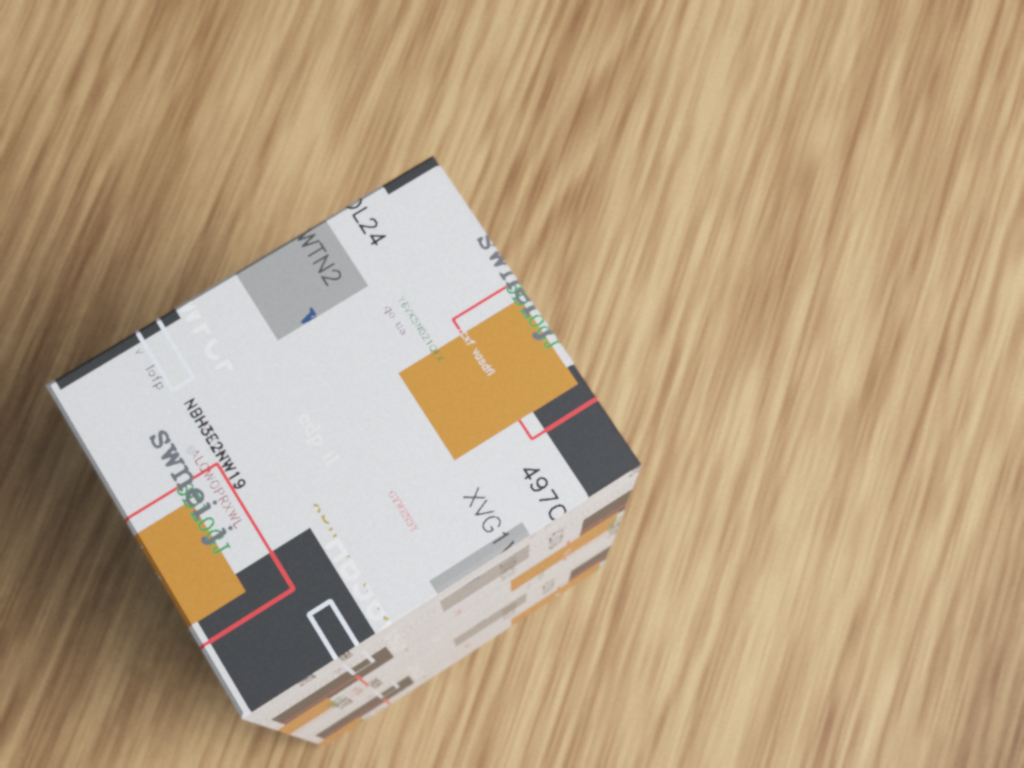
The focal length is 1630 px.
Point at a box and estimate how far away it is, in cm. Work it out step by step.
Pixel: (355, 458)
Opposite edges: (161, 580), (559, 343)
Size in the image = sqrt((559 - 161)^2 + (580 - 343)^2) = 463 px
Actual size: about 8.0 cm
Depth = focal length * actual size / size in the image = 1630 * 8.0 / 463 = 28.2 cm
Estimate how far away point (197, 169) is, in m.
0.431
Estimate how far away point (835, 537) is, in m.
0.406
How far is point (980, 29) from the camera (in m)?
0.441
